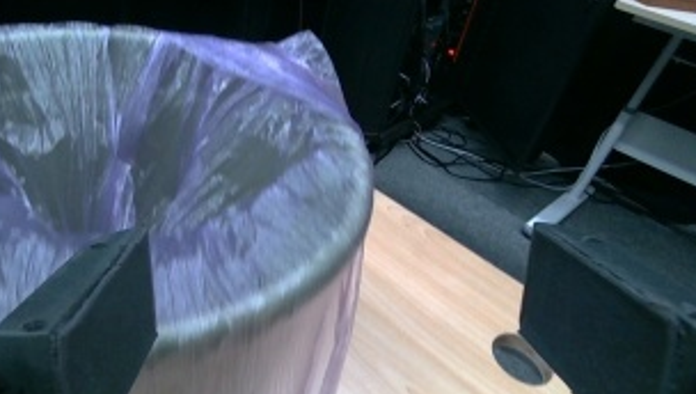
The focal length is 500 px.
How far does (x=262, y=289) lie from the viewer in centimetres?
13.6

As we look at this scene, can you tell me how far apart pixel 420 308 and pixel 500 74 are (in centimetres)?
165.4

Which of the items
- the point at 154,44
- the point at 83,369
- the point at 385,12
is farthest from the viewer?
the point at 385,12

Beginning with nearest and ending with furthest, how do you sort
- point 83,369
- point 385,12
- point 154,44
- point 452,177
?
point 83,369, point 154,44, point 385,12, point 452,177

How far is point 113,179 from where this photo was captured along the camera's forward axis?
27.2 cm

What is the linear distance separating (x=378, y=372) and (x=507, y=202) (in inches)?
62.03

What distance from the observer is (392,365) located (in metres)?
0.376

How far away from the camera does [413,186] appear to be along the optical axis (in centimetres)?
180.5

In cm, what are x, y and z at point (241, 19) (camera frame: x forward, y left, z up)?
(155.5, 33.7, 55.8)

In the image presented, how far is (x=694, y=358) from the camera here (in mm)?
66

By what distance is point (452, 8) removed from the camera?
1.980m

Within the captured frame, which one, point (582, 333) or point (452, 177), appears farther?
point (452, 177)

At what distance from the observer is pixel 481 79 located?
2025 millimetres

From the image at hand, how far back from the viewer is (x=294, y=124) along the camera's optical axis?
232mm

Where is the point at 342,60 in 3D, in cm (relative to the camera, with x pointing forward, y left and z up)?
(174.8, 2.4, 47.1)

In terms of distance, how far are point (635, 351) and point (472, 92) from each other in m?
2.108

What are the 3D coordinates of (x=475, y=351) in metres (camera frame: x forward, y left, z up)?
(0.407, -0.101, -0.124)

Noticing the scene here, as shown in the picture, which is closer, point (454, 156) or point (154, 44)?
point (154, 44)

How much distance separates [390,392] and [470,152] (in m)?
1.788

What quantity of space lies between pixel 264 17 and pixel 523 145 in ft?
3.209

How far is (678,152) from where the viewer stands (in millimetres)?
1728

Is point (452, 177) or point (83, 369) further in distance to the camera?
point (452, 177)

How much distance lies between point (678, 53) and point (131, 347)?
1.949 metres
